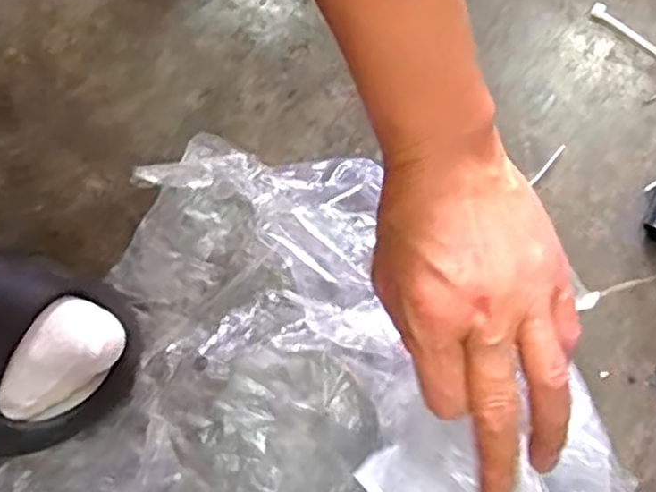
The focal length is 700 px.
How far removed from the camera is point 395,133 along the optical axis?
1.081ft

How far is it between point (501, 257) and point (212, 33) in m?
0.307

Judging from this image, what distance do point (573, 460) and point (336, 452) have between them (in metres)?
0.137

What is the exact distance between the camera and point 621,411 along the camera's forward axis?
42.6 cm

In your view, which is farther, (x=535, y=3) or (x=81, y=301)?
(x=535, y=3)

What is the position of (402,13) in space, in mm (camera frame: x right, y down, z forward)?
(31, -98, 292)

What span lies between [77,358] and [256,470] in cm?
12.3

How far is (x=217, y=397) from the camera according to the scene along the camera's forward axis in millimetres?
432

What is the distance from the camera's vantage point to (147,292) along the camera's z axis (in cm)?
47.2

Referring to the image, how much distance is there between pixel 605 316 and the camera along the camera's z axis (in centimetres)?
44.3

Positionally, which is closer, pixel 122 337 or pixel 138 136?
pixel 122 337

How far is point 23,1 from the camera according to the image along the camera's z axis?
54.3 cm

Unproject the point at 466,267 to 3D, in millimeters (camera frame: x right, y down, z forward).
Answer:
(63, 10, 317)

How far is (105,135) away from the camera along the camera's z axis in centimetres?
50.6

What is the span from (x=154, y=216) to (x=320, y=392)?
0.534 ft

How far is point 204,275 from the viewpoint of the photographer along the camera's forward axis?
0.470 meters

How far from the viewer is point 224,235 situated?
47.5cm

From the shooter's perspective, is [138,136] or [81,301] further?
[138,136]

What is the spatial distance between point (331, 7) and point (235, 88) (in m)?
0.209

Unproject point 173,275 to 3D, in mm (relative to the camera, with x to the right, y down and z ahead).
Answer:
(-102, 19, 472)

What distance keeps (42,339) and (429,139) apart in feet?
0.830
